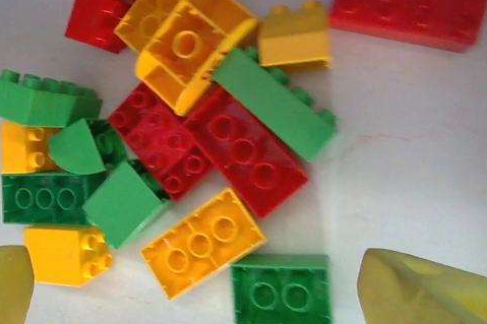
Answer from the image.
If the image is turned a quarter turn counterclockwise, does the small green brick near x=130, y=199 end up lower or higher than the green lego near x=282, y=108?
(A) lower
(B) higher
-> A
A hand reaching in from which edge of the photo is less likely to knock the small green brick near x=130, y=199, left or right?
(A) right
(B) left
-> A
To drag a selection box from the center of the small green brick near x=130, y=199 to the center of the green lego near x=282, y=108 in top-origin pixel coordinates, would the y displacement be positive or negative?
(A) positive
(B) negative
-> B
